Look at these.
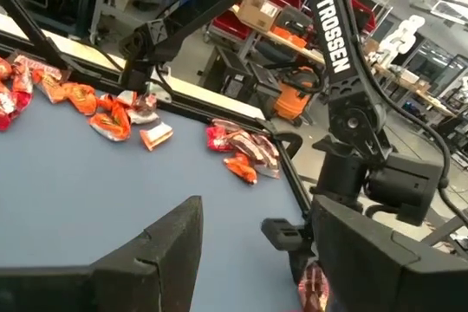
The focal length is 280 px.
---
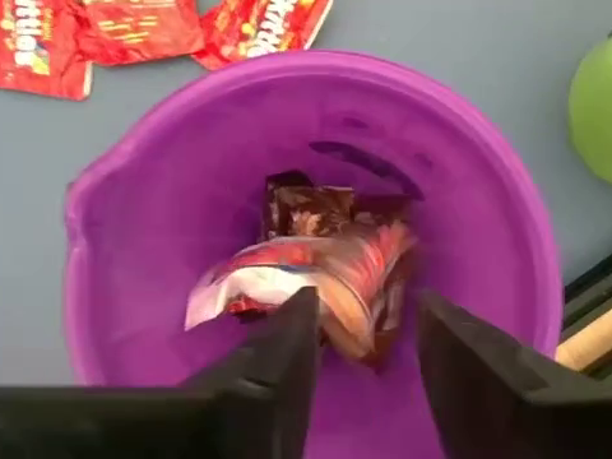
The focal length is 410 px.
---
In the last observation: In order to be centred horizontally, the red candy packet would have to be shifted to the right.
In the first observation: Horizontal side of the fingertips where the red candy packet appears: left
